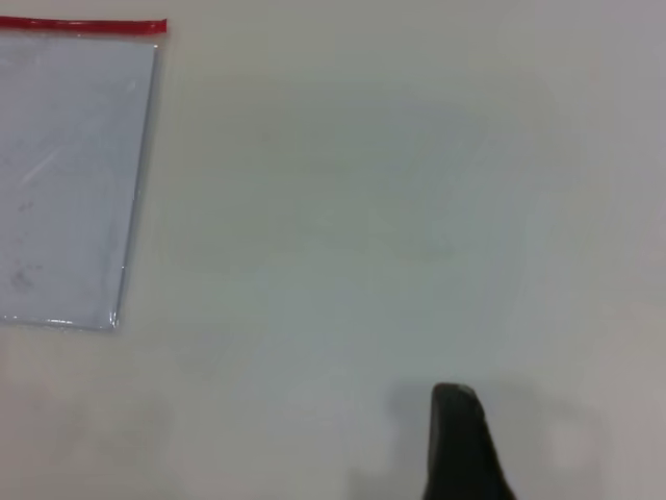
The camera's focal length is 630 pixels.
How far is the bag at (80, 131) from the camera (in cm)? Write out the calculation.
Physical size: about 23.8 cm
Edge pixels: (77, 327), (83, 21)
Apparent size = sqrt((83 - 77)^2 + (327 - 21)^2) = 306 px
Depth = focal length * physical size / apparent size = 630 * 23.8 / 306 = 49.0 cm
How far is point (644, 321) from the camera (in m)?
0.433
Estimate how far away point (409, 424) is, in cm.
42.0
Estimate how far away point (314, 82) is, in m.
0.480
